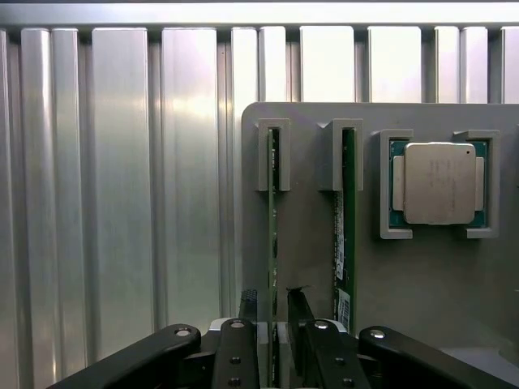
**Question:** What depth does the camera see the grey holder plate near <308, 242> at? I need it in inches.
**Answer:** 7.1 in.

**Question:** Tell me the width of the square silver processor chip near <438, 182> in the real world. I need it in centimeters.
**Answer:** 3.8 cm.

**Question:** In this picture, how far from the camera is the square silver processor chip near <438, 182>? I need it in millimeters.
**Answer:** 166 mm.

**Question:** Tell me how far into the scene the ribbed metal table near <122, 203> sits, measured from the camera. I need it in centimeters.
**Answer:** 18.3 cm.

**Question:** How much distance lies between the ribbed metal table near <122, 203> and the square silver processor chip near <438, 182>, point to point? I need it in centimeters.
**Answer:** 17.3 cm.

